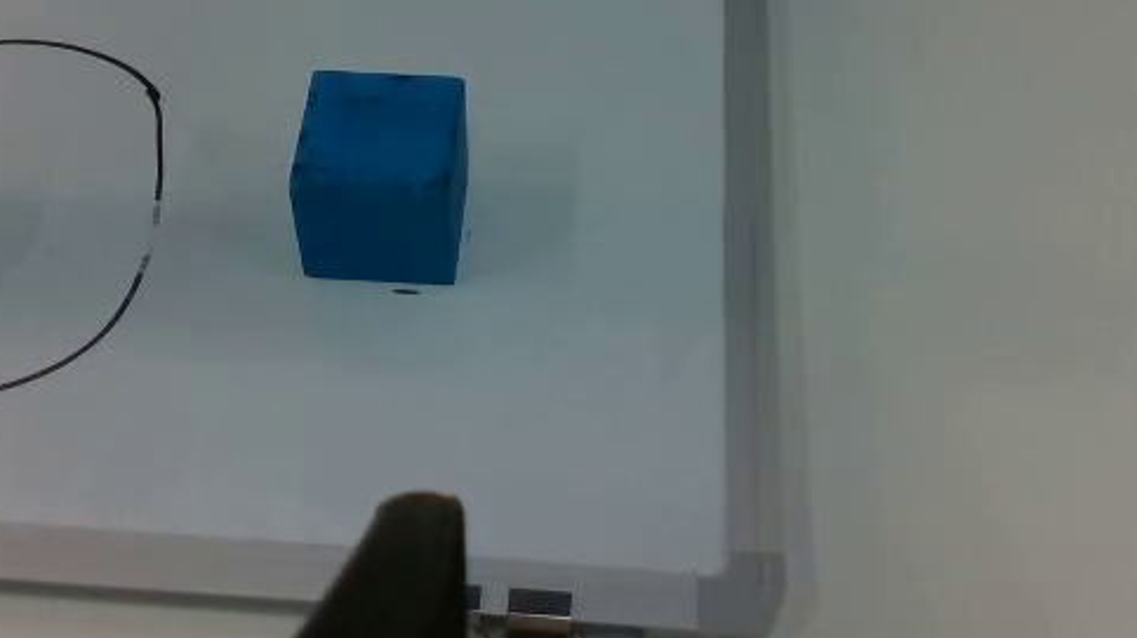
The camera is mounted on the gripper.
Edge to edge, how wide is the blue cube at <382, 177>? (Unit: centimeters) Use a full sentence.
The breadth of the blue cube at <382, 177> is about 5.5 centimeters.
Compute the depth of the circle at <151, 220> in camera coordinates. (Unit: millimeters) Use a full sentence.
The distance between the lens and the circle at <151, 220> is 487 millimeters.
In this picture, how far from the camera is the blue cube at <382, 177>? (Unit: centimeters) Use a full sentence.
In camera coordinates, the blue cube at <382, 177> has a depth of 43.1 centimeters.
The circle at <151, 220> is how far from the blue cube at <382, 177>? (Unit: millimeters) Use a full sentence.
The segment joining the blue cube at <382, 177> and the circle at <151, 220> has a length of 101 millimeters.
